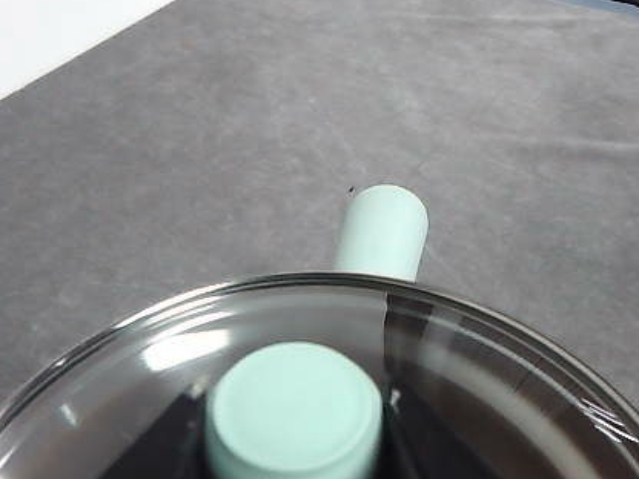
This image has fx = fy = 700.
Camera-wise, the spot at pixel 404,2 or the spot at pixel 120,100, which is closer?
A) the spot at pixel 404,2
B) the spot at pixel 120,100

B

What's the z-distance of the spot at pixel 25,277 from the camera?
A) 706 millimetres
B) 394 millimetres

B

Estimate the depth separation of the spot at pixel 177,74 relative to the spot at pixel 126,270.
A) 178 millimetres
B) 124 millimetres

A

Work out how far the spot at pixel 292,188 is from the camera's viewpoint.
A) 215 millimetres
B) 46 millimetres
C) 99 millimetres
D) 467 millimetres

D

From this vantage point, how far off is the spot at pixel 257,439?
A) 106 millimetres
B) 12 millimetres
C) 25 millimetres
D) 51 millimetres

A

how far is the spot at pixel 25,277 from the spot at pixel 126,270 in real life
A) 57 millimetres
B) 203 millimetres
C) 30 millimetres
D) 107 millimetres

A

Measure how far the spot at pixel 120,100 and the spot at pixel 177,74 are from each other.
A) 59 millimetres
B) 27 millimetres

A

